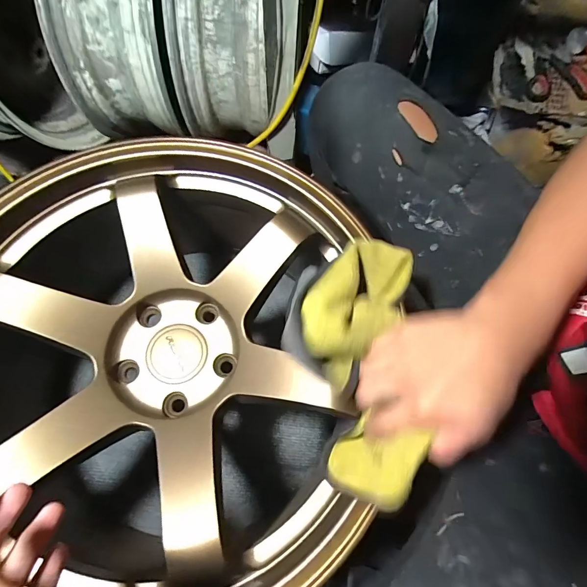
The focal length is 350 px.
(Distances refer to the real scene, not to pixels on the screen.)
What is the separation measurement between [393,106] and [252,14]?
34.1cm

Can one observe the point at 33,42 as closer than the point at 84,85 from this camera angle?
No

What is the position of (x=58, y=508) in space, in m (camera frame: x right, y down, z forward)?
(-0.150, 0.137, 0.224)

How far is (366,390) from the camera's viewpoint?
312 millimetres

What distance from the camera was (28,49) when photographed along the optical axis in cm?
73.9

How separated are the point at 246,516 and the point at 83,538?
245mm

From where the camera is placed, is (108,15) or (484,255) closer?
(484,255)

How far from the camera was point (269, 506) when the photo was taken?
51.6 centimetres

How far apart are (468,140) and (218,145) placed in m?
0.285

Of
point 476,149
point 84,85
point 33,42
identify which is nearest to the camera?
point 476,149

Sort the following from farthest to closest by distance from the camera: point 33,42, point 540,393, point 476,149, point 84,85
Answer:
point 33,42
point 84,85
point 476,149
point 540,393

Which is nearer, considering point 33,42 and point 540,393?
point 540,393

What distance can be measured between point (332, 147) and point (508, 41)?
55.4 cm

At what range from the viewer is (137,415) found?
35.9 cm

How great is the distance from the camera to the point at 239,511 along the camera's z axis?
518mm

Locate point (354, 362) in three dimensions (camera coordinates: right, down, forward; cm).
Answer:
(5.2, 5.9, 30.5)

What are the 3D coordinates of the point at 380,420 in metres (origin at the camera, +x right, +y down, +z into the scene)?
(0.074, 0.108, 0.300)

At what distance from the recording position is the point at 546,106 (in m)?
0.640

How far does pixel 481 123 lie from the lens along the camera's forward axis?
82.6 cm

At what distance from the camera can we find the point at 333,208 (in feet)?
1.339

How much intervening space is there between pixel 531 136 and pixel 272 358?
30.27 inches

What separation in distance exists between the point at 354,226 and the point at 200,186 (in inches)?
8.04

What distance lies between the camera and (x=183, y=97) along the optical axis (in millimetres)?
619
